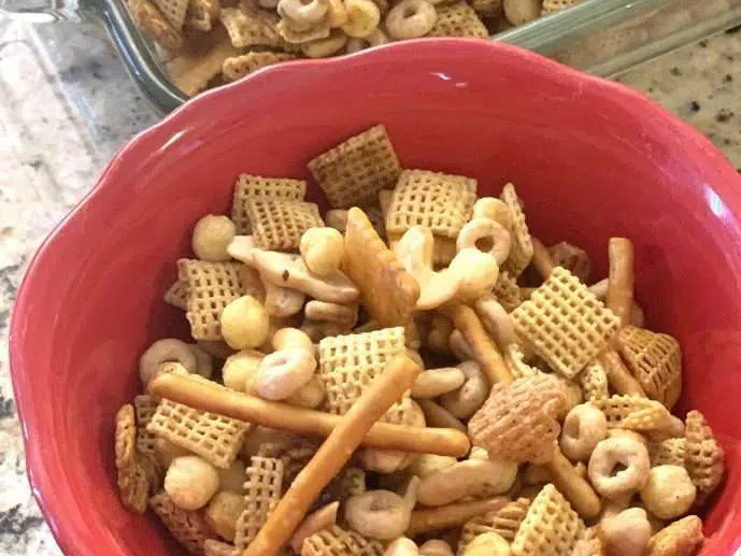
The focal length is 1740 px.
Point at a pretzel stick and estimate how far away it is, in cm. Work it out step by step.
Location: (302, 418)
Endpoints: (154, 387), (467, 452)
Apparent size = √((467 − 154)² + (452 − 387)²) = 320 px
True size ≈ 7.0 cm
Depth = focal length × true size ÷ apparent size = 1740 × 7.0 ÷ 320 = 38.1 cm
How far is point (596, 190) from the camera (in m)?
0.431
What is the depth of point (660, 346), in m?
0.415
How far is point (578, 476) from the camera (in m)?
0.385
